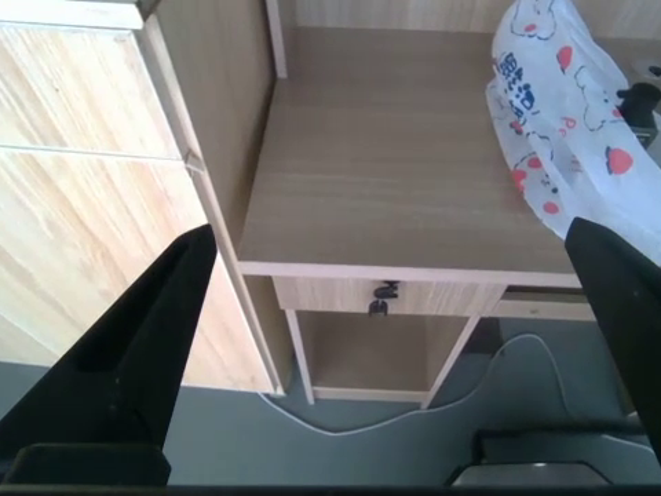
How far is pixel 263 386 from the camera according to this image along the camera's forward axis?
40.06 inches

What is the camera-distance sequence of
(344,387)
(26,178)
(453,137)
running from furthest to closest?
(344,387) → (453,137) → (26,178)

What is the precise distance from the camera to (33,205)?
1.750 feet

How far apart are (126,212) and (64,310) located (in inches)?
14.24

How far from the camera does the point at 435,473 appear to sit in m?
1.013

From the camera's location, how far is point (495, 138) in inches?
24.26

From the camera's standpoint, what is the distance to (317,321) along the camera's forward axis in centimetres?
111.0

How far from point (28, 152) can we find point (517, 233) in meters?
0.521

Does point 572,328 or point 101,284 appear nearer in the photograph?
point 101,284

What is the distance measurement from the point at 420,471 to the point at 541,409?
33.7 cm

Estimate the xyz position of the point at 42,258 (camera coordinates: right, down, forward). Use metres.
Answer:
(-0.394, 0.015, 0.636)

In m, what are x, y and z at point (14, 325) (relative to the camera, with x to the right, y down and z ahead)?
(-0.595, 0.147, 0.877)

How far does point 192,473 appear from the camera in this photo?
3.359ft

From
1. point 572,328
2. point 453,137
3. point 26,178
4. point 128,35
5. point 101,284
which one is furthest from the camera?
point 572,328

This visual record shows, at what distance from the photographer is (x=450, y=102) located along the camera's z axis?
661 mm

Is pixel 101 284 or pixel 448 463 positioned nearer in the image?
pixel 101 284

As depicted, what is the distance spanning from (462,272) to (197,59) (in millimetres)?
341

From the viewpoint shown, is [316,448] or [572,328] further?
[572,328]

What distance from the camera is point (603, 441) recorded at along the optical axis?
1.043 m

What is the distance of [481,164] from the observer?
58.8 cm

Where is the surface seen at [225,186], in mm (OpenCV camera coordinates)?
(-123, -70, 540)

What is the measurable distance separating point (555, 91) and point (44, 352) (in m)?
1.072

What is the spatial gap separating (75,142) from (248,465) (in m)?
0.836
